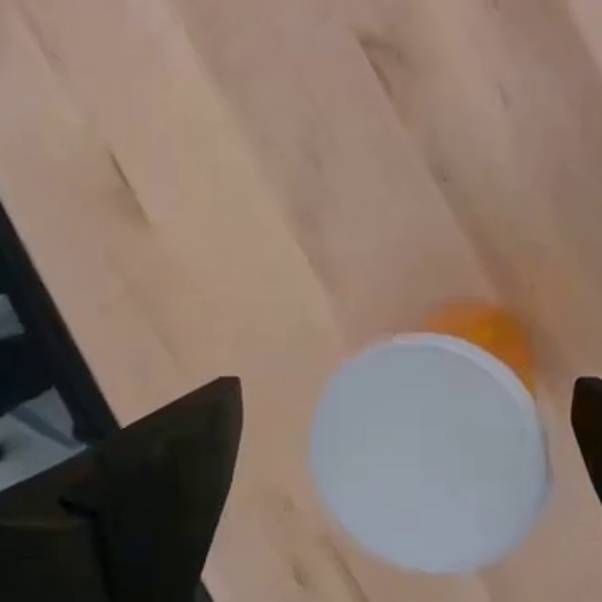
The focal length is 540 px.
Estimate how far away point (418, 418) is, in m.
0.096
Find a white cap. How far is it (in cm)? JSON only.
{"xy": [430, 469], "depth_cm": 9.7}
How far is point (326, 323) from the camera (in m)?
0.172
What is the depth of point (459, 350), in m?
0.093
